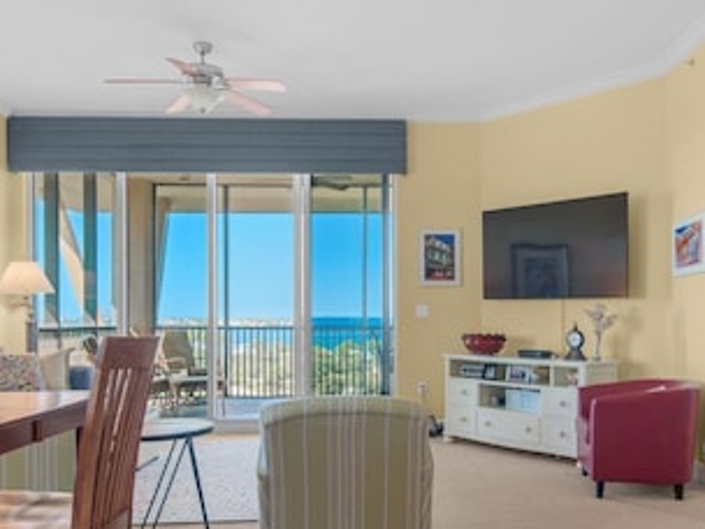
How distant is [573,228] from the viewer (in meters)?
5.79

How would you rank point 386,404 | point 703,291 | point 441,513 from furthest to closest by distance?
point 703,291, point 441,513, point 386,404

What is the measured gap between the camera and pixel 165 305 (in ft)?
23.4

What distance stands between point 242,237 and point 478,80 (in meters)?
2.66

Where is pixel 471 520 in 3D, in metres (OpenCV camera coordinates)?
(0.64, 1.37, 3.79)

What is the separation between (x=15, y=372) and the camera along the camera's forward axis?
4.73m

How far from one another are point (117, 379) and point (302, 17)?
11.0 ft

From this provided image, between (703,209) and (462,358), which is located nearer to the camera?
(703,209)

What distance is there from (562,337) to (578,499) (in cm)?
204

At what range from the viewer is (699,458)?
15.2ft

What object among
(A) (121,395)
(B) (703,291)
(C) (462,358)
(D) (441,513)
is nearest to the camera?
(A) (121,395)

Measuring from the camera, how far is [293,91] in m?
6.23

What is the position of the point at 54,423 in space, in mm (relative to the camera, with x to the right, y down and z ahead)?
(-772, 418, 1935)

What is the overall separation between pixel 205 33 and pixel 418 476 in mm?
3320

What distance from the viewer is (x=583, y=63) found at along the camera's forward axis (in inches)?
219

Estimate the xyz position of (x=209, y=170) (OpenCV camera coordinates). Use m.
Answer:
(-1.27, -0.82, 6.84)

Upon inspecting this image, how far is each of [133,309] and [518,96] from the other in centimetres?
400

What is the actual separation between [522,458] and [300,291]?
262 centimetres

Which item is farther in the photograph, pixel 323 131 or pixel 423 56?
pixel 323 131

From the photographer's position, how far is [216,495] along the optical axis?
446cm

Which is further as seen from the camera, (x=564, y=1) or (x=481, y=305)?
(x=481, y=305)

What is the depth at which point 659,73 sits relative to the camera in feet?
17.9

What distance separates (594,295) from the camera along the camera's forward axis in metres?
5.62
